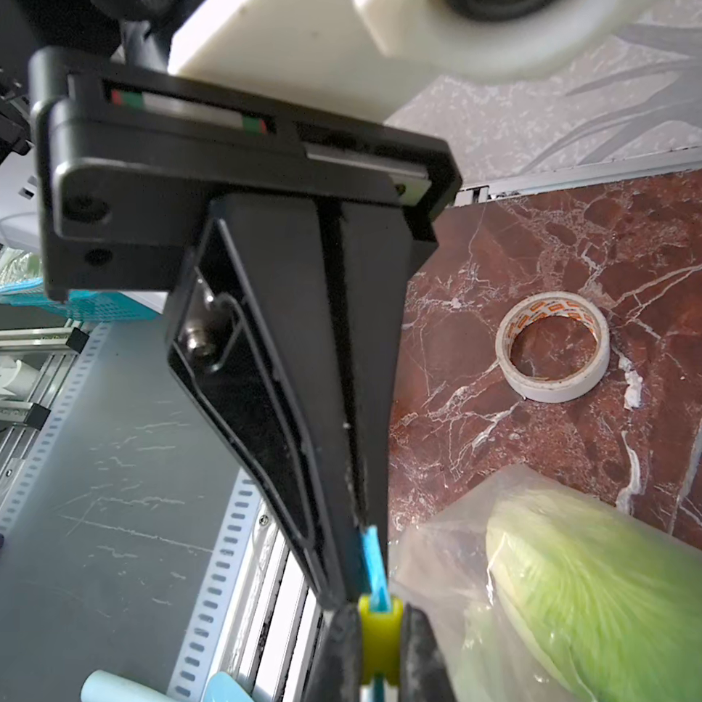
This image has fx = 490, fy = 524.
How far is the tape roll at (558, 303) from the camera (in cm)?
43.2
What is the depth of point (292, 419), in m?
0.107
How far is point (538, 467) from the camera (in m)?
0.399
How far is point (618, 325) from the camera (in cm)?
42.9
